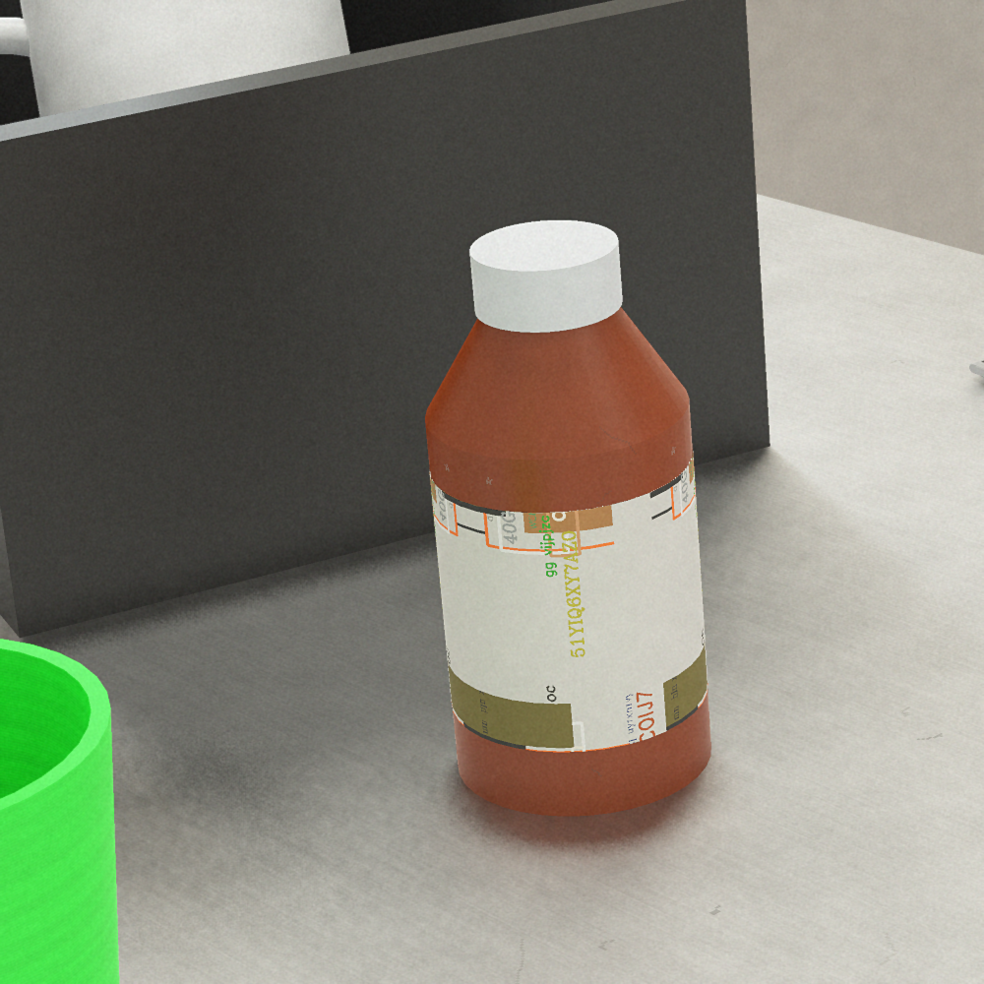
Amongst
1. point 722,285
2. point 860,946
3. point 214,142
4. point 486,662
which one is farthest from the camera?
point 722,285

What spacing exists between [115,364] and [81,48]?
0.146m

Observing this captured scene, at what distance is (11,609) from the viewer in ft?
2.837

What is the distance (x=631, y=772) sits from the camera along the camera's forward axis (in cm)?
75.9

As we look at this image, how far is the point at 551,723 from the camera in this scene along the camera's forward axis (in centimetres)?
75.3

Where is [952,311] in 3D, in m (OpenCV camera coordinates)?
(0.126, -0.050, 1.010)

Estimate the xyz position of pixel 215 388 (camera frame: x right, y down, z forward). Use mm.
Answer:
(-65, -24, 863)

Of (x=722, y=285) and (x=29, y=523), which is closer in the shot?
(x=29, y=523)

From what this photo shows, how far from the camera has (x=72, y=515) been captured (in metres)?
0.859

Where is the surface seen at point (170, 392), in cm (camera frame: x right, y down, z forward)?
(-7.5, -2.3, 85.9)

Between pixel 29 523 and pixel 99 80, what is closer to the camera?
pixel 29 523

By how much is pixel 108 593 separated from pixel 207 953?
16.6cm

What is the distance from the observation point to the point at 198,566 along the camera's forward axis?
87.7 centimetres

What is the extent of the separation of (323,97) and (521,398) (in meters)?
0.145

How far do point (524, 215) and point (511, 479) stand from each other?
162mm

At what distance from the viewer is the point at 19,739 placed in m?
0.594

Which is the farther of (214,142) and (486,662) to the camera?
(214,142)

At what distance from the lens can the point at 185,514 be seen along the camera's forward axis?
0.871 metres

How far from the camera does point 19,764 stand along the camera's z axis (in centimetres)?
59.5

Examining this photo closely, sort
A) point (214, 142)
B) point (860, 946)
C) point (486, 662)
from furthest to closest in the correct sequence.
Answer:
point (214, 142), point (486, 662), point (860, 946)

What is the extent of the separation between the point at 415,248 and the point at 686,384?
3.37 inches

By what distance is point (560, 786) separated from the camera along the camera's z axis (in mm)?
759

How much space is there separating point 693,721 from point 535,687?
0.124 feet
